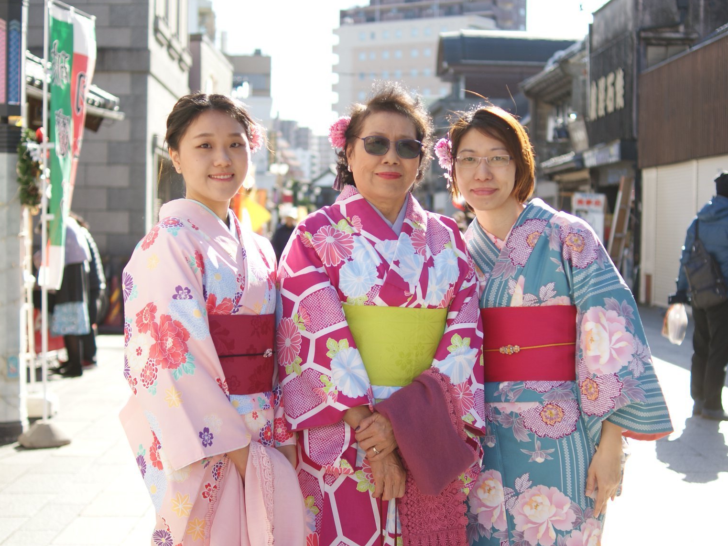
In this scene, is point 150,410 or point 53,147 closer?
point 150,410

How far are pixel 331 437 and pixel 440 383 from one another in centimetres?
39

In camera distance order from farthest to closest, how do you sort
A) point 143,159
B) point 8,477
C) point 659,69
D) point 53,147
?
point 659,69 → point 143,159 → point 53,147 → point 8,477

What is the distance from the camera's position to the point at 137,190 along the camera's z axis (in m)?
12.9

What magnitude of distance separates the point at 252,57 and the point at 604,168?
112 feet

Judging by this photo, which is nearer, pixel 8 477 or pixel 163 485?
pixel 163 485

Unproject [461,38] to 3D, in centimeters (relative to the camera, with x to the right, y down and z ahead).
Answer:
(432, -1038, 3385)

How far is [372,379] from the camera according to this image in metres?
2.45

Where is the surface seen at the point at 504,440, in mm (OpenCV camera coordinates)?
(471, 562, 2548)

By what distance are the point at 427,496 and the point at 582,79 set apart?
20.5 metres

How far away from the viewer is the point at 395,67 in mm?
77398

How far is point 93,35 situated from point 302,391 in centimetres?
499

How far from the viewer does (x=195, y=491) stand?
2.34 meters

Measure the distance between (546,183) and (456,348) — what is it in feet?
80.2

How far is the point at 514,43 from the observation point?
33942mm

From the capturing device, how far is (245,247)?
8.58 feet

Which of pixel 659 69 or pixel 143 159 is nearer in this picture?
pixel 143 159

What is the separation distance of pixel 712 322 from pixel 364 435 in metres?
5.00

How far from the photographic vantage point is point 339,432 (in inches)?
95.8

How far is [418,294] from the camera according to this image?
247 cm

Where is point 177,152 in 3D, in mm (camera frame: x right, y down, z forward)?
(-644, -415, 2663)

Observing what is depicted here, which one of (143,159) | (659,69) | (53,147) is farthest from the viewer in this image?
(659,69)

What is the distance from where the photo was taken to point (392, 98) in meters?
2.66
